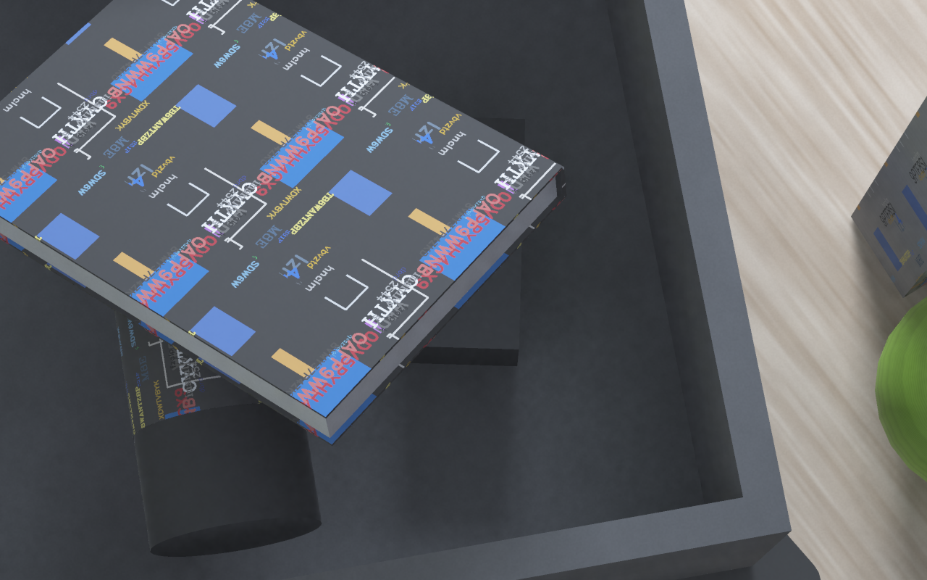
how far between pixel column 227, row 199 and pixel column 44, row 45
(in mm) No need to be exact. Just about 192 mm.
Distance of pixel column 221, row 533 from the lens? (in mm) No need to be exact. The depth is 887 mm.
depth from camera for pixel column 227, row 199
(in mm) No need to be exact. It's about 850 mm away.
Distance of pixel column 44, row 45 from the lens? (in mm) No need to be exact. Somewhere near 1008 mm.
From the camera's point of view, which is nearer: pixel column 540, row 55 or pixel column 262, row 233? pixel column 262, row 233
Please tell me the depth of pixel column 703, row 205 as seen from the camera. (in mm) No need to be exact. The camera is 875 mm from pixel column 703, row 205.
